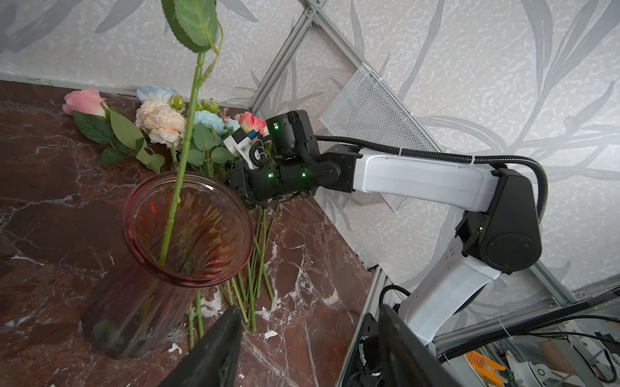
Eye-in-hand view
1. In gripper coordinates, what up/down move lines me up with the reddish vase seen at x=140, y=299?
down by 7.9 cm
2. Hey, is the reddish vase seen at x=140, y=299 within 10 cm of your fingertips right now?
nope
